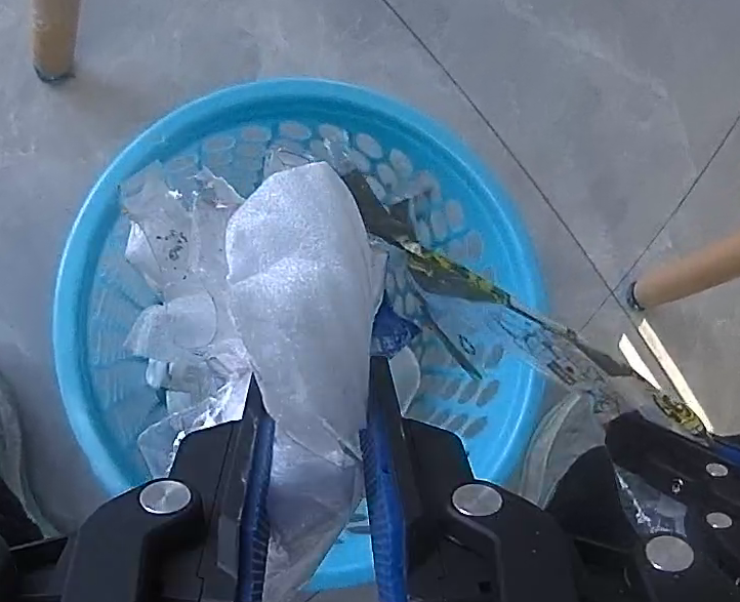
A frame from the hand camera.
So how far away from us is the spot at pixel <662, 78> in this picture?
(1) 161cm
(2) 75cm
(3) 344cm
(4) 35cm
2
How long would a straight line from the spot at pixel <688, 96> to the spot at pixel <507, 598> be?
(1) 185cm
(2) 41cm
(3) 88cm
3
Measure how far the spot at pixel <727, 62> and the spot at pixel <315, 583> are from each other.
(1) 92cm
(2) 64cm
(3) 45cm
1
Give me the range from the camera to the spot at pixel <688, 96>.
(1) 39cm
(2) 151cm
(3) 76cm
3
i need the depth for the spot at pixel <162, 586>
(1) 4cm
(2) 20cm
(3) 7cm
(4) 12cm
3
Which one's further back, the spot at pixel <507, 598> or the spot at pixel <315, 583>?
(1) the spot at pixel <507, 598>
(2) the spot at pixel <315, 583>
2
